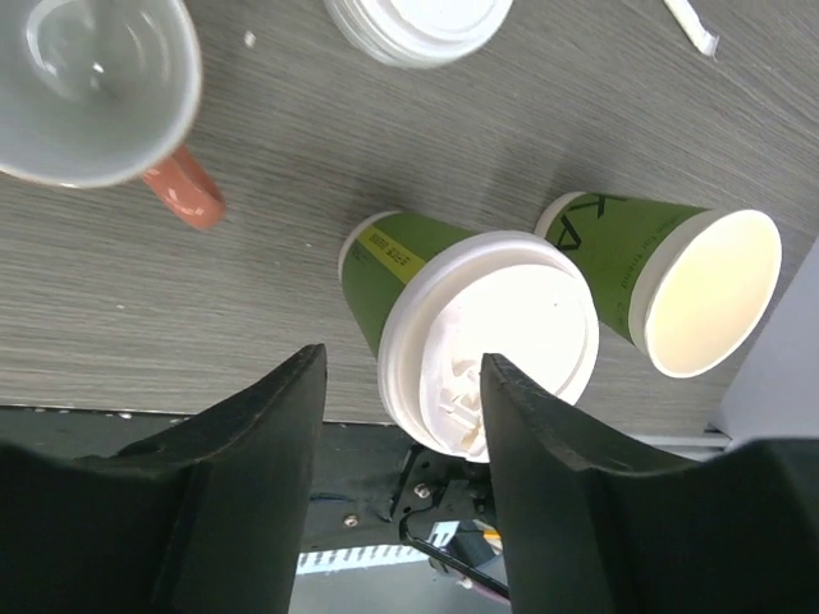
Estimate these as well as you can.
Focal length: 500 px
(1) how far is the orange-pink handle off the gripper centerline, left or right?
Solution: left 0.072m
(2) How far does the mug sit to either side of the jaws?
Solution: left 0.121m
(3) What forward advance puts the fingertips level with the orange-pink handle?
Solution: roughly 0.051m
